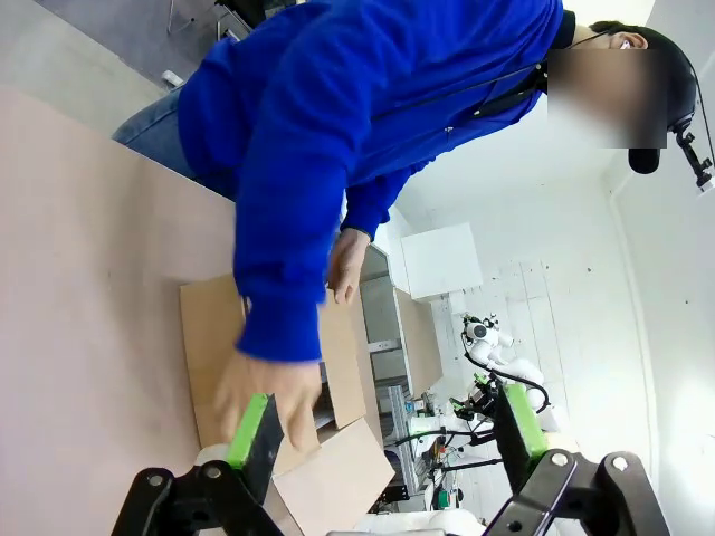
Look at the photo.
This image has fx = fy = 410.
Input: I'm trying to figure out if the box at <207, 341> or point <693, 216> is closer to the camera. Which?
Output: The box at <207, 341>
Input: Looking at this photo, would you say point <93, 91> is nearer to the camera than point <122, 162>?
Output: Nope
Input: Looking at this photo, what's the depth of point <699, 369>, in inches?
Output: About 76.1 in
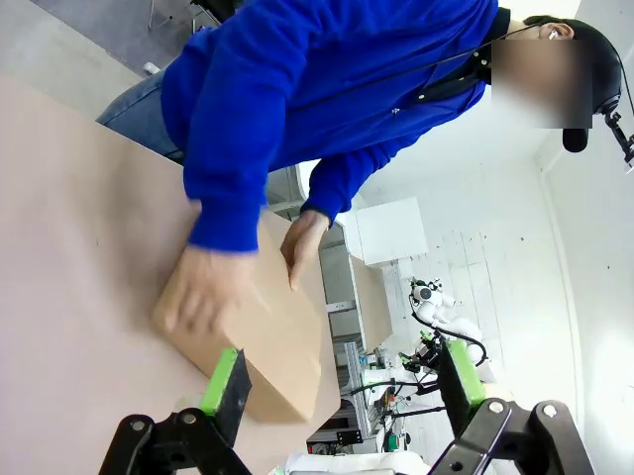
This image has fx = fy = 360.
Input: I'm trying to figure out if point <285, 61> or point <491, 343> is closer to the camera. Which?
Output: Point <285, 61>
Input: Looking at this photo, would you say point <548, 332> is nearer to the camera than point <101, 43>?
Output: Nope
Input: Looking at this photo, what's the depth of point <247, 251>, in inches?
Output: About 15.7 in
